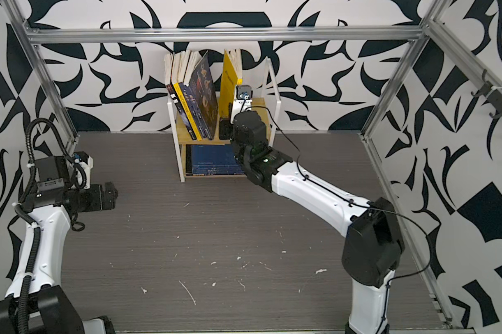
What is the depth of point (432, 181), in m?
0.930
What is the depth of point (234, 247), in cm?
94.1
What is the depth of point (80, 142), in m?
1.234
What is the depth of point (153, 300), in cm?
86.2
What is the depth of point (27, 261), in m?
0.464
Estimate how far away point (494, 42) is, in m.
0.736
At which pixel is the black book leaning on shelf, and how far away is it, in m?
(178, 103), 0.825 m
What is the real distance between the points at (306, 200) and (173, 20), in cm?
68.3
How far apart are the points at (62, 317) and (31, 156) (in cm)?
36.0
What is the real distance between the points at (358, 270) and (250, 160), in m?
0.285
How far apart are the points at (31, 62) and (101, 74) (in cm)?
21.5
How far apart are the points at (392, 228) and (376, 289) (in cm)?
10.8
